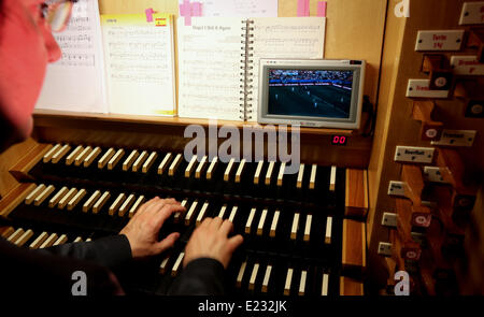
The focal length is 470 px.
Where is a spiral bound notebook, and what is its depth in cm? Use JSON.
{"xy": [237, 60], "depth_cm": 129.5}
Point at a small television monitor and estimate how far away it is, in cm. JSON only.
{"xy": [311, 92], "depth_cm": 124.9}
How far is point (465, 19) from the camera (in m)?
0.95
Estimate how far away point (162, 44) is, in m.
1.33
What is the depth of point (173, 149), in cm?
145.9
